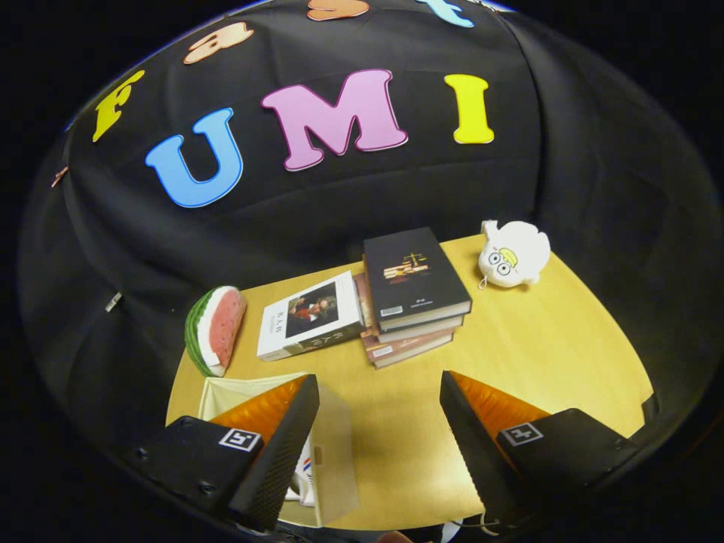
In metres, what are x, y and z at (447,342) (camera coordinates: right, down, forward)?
(0.168, 0.159, 0.449)

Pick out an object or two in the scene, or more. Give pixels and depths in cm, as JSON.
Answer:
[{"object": "translucent whitish plastic storage box", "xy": [334, 445], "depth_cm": 26.8}, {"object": "green rind", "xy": [191, 329], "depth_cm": 49.4}, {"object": "gold emblem", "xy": [407, 270], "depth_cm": 47.9}, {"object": "yellow beak", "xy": [512, 255], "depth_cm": 47.2}, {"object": "yellow-tan wooden bench", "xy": [538, 355], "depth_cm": 35.4}]

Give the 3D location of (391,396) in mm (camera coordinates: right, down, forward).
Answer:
(50, 257, 390)

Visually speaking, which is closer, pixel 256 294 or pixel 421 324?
pixel 421 324

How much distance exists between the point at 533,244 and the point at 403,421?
1.667 feet

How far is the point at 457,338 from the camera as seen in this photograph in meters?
0.452

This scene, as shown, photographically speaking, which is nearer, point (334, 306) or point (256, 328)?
point (334, 306)

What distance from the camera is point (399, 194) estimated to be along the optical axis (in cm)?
72.2

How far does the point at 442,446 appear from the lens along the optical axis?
0.924 feet

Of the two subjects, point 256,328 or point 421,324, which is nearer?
point 421,324

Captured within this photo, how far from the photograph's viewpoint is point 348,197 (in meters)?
0.707

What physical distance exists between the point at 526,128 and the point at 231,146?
96.4 cm

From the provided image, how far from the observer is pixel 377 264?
51.8cm

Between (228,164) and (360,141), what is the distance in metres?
0.378

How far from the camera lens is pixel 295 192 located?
66.7 cm

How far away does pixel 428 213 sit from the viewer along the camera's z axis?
0.782 meters

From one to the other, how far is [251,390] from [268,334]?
0.251 metres

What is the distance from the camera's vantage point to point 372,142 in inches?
23.56
